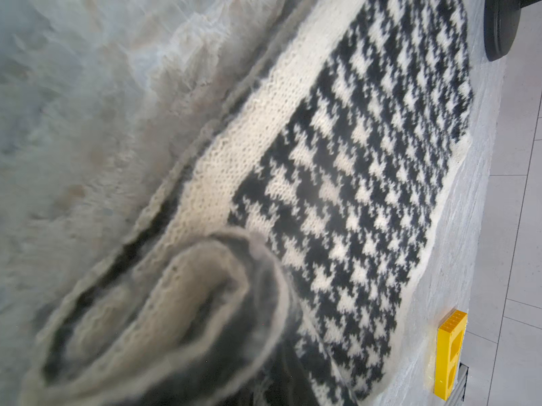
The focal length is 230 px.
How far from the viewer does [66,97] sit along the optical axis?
6.6cm

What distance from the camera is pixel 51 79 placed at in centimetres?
6.4

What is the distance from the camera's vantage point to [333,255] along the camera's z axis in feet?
0.476

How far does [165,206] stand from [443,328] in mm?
425

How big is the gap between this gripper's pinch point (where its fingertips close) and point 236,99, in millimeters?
95

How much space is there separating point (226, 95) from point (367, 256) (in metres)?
0.145

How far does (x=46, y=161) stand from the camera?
6.5cm

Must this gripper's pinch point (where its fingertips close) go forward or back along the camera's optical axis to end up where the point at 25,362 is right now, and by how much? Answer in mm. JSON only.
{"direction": "back", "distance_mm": 30}

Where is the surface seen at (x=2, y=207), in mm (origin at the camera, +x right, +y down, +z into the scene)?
(-72, 1, 60)

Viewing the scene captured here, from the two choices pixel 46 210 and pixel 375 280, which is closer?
pixel 46 210

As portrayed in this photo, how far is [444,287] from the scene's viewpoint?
0.323 meters

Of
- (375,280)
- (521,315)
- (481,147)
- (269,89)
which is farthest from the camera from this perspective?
(521,315)

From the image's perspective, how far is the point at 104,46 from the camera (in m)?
0.071

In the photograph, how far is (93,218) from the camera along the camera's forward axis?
2.83 inches

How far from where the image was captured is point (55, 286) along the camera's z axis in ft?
0.221

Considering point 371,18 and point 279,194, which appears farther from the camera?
point 371,18

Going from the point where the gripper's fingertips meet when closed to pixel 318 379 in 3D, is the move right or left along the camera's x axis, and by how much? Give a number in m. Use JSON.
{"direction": "right", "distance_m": 0.027}

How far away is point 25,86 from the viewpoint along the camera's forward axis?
0.200 feet

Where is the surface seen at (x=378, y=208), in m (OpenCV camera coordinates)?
(0.083, 0.004, 0.176)

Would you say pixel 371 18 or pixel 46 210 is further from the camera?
pixel 371 18

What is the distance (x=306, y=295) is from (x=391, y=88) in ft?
0.487

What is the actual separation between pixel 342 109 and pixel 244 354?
0.126 meters

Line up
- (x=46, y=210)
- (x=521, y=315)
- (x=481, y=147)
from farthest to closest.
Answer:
(x=521, y=315) → (x=481, y=147) → (x=46, y=210)

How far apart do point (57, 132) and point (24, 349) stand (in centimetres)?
6.0

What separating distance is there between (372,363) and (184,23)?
9.99 inches

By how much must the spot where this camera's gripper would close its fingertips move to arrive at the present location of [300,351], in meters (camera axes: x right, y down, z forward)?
(0.016, 0.017, 0.019)

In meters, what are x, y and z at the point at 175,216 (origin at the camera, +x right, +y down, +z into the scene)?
(-0.034, 0.005, 0.081)
